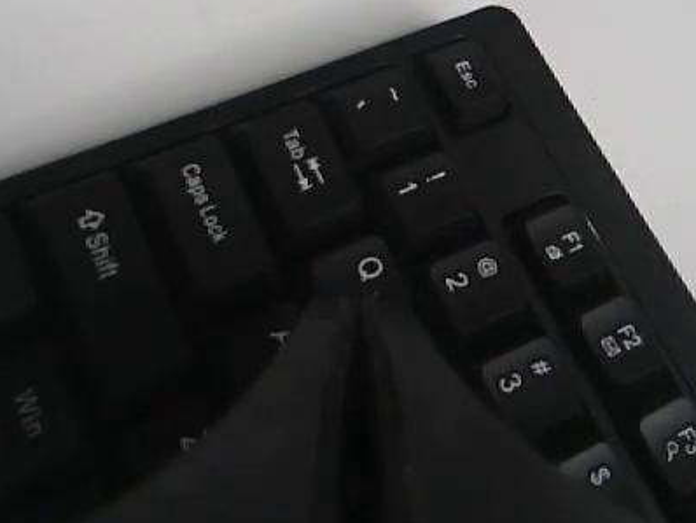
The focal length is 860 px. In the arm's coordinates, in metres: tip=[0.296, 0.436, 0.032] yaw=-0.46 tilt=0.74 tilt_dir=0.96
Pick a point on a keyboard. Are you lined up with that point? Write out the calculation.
Keyboard: at (41, 336)
Where the gripper would land, going straight down: (314, 425)
Error right in the image ≈ -0.047 m
Error up in the image ≈ 0.011 m
Image right, in the arm's axes = (cos(yaw), sin(yaw)) = (cos(-0.46), sin(-0.46)) = (0.896, -0.444)
Image up, in the arm's axes = (-sin(yaw), cos(yaw)) = (0.444, 0.896)
Move = error right × image right + error up × image up = -0.047 × (0.896, -0.444) + 0.011 × (0.444, 0.896) = (-0.037, 0.031) m
Target = tip + move = (0.296, 0.436) + (-0.037, 0.031) = (0.259, 0.467) m
Distance to move = √((-0.037)² + 0.031²) = 0.048 m
Lined up (within 0.02 m)? 0.048 ≥ 0.02, so no
